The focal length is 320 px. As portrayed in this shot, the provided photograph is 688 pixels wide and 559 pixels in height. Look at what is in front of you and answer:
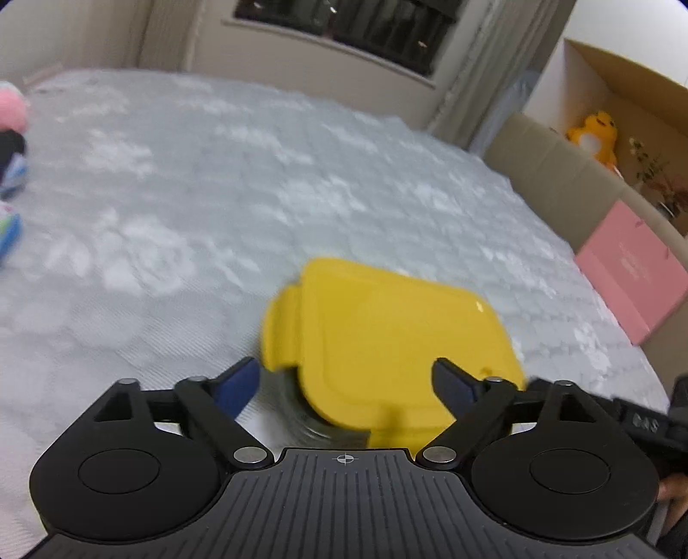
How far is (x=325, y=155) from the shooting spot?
0.620 meters

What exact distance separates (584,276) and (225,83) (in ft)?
4.201

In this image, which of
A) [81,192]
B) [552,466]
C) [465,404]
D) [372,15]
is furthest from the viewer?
[372,15]

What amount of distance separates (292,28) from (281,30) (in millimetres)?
85

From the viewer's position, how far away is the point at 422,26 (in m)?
1.587

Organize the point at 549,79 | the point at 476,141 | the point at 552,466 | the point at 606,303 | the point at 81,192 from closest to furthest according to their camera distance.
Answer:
1. the point at 552,466
2. the point at 81,192
3. the point at 606,303
4. the point at 549,79
5. the point at 476,141

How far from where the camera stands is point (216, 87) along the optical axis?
80.1 centimetres

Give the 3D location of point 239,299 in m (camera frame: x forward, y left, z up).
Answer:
(0.281, 0.095, -0.014)

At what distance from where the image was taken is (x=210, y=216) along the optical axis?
0.352 metres

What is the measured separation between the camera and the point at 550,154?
104.9 cm

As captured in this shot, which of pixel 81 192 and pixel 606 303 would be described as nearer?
pixel 81 192

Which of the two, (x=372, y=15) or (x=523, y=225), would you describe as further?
(x=372, y=15)

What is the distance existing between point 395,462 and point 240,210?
374mm

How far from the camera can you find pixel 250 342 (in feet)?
0.832

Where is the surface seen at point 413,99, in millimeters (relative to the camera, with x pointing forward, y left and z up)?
(1874, -467, 1242)

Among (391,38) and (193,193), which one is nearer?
(193,193)

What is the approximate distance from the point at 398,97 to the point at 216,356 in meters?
2.125

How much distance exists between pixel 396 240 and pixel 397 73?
184.5cm

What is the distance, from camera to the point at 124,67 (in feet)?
3.914

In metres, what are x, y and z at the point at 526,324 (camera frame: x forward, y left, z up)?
(0.438, -0.282, -0.063)

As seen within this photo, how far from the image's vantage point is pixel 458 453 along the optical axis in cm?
6.1

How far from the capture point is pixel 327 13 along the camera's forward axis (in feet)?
4.815

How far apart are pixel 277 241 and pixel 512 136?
1.390 m
